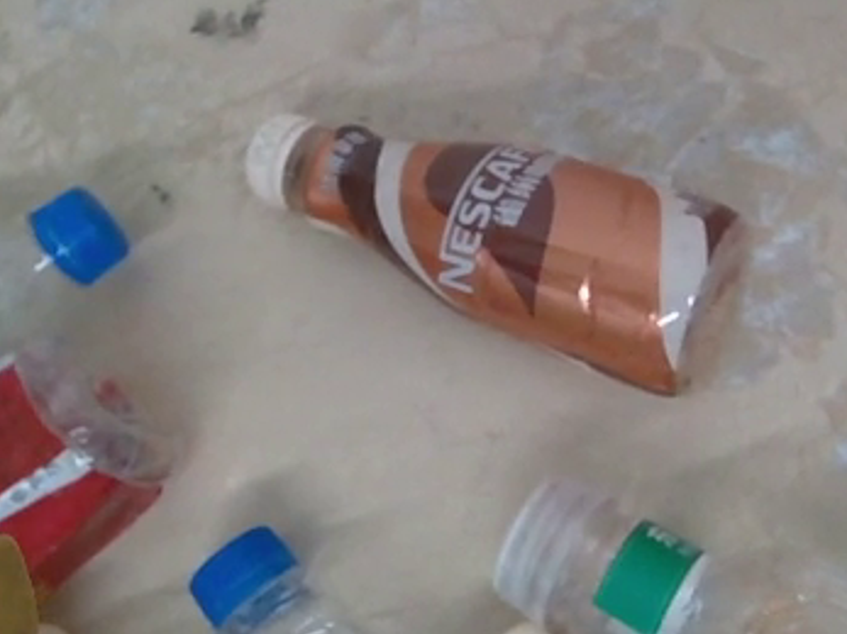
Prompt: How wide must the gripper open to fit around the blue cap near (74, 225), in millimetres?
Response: About 23 millimetres across.

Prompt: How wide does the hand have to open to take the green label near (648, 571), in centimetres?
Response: roughly 1.8 centimetres

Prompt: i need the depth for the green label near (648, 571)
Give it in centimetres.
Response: Roughly 25.2 centimetres.

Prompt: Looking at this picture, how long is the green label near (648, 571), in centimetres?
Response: About 2.7 centimetres.

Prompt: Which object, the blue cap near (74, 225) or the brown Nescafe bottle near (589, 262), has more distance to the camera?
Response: The blue cap, by depth.

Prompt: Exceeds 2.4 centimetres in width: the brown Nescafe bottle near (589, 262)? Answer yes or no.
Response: Yes

